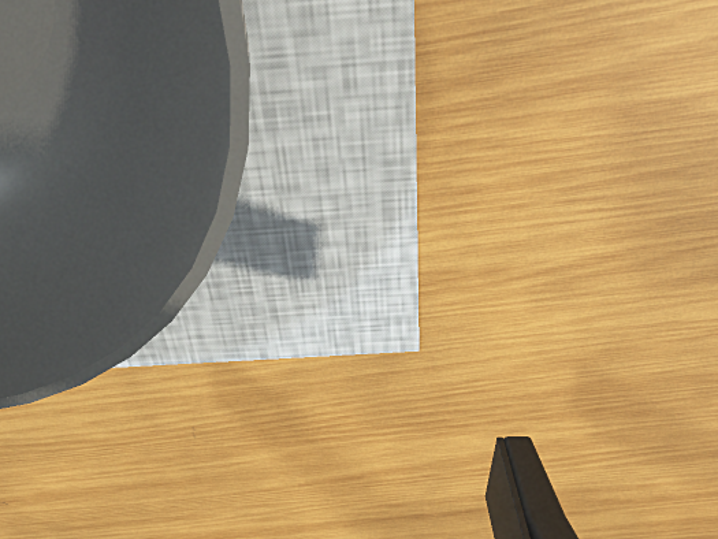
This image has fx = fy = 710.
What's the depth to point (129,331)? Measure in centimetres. Approx. 14.1 centimetres
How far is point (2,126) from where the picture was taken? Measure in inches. Approx. 6.6 inches
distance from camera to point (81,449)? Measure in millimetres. Approx. 249 millimetres
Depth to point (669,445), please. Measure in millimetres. Approx. 252 millimetres
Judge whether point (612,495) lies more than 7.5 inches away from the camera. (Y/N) Y
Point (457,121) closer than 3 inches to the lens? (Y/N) N
